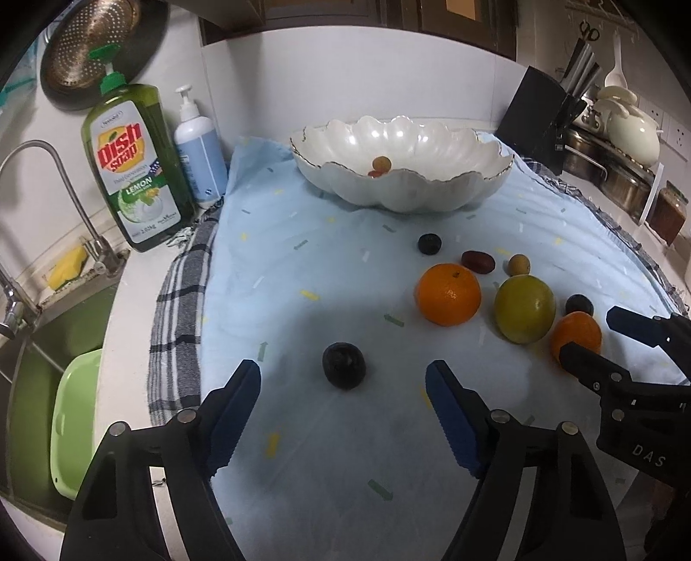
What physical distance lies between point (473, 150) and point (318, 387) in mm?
382

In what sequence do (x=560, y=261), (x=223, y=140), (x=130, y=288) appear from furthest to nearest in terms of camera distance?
(x=223, y=140) → (x=130, y=288) → (x=560, y=261)

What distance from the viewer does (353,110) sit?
0.376m

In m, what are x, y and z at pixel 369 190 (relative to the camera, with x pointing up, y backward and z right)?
(0.094, -0.230, 0.024)

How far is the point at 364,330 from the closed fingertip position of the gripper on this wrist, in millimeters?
53

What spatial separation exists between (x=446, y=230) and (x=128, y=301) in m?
0.353

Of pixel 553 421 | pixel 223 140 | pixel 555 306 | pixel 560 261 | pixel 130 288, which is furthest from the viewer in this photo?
pixel 223 140

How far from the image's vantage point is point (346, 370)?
5.65 inches

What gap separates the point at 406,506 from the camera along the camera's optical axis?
0.329ft

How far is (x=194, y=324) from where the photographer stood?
191mm

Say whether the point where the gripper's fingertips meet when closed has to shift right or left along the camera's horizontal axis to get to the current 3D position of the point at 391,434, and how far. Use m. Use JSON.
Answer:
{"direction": "right", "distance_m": 0.027}

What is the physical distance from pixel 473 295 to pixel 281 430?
147 millimetres

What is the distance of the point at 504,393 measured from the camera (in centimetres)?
13.8

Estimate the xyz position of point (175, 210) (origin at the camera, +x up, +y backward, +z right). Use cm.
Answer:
(10.6, -28.0, -21.4)

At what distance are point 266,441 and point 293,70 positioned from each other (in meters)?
0.453

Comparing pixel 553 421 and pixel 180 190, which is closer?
pixel 553 421

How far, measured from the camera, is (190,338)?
7.15 inches

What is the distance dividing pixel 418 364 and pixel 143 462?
0.154 meters

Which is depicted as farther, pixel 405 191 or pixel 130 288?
pixel 130 288

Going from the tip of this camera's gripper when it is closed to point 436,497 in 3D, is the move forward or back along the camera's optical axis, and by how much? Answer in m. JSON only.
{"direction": "back", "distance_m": 0.029}

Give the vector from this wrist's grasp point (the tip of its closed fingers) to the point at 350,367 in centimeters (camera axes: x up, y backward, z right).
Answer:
(-0.6, -1.4, 0.5)

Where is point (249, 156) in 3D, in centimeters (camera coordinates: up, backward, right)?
(20.4, -34.0, -13.8)

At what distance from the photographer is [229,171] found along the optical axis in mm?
333

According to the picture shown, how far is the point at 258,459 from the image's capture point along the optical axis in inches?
4.80

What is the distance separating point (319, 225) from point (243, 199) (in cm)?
14.0

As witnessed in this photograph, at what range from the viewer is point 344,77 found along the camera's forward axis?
0.324 meters

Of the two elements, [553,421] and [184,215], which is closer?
[553,421]
